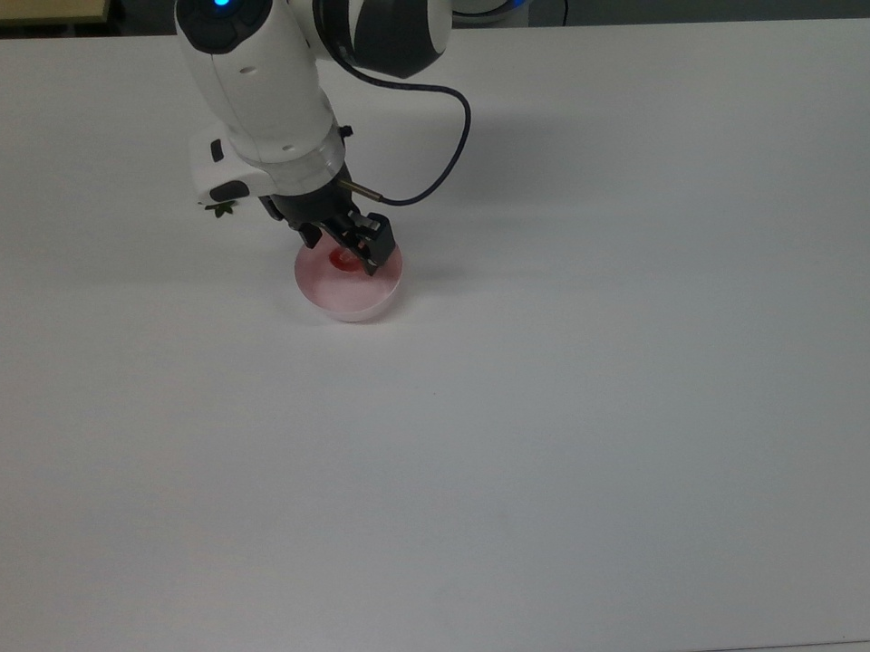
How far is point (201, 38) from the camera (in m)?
0.55
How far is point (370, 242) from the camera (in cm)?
77.3
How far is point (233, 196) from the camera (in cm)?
68.3
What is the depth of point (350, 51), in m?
0.63
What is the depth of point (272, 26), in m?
0.55
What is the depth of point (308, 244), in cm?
86.5
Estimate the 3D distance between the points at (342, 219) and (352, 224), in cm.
1.2
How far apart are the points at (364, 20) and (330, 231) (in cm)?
23.0
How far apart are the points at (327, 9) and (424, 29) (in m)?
0.07
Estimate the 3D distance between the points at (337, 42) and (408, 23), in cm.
6.1
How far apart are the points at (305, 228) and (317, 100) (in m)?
0.24
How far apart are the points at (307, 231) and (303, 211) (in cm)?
13.2
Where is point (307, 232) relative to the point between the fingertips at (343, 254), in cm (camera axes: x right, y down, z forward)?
-3.4, -2.1, -1.8
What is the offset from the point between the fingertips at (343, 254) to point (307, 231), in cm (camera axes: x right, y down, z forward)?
-3.4, -2.2, -1.9
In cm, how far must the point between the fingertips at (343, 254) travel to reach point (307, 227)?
4.7
